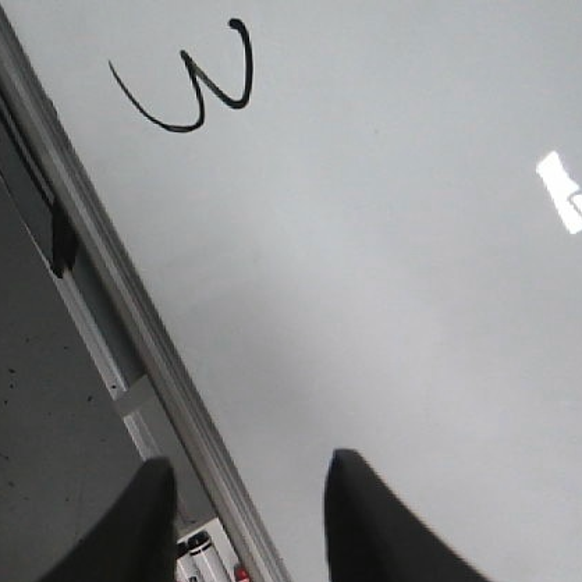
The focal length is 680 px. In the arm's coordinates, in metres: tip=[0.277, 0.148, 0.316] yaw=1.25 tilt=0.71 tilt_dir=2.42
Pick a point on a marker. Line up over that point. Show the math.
Marker: pixel (208, 563)
Where the gripper would land: (51, 529)
Offset right in the picture ≈ 0.078 m
Offset up in the picture ≈ -0.027 m
Picture right, in the arm's axes = (cos(yaw), sin(yaw)) = (cos(1.25), sin(1.25)) = (0.315, 0.949)
Picture up, in the arm's axes = (-sin(yaw), cos(yaw)) = (-0.949, 0.315)
Move = offset right × picture right + offset up × picture up = 0.078 × (0.315, 0.949) + (-0.027) × (-0.949, 0.315) = (0.050, 0.066) m
Target = tip + move = (0.277, 0.148) + (0.050, 0.066) = (0.327, 0.214) m
Length of the move = √(0.050² + 0.066²) = 0.083 m
Lined up before moving (within 0.02 m)? 0.083 ≥ 0.02, so no
